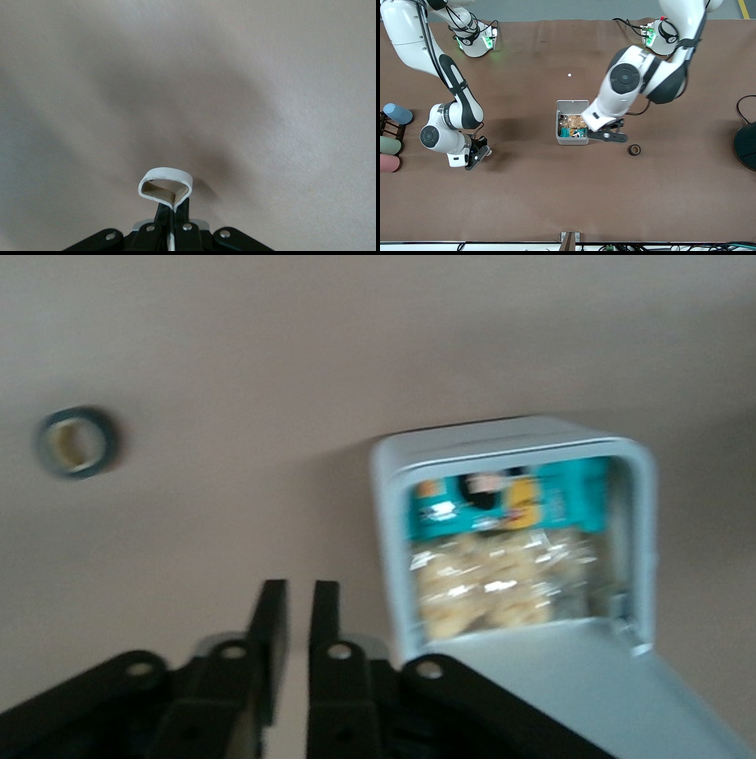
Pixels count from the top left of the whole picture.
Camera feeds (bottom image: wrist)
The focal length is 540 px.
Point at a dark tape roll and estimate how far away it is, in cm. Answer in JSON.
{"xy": [77, 443], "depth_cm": 40.8}
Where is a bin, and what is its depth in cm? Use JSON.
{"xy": [390, 511], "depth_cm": 30.0}
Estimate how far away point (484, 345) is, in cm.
39.9
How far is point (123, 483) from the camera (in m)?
0.415
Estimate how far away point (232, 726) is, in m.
0.088
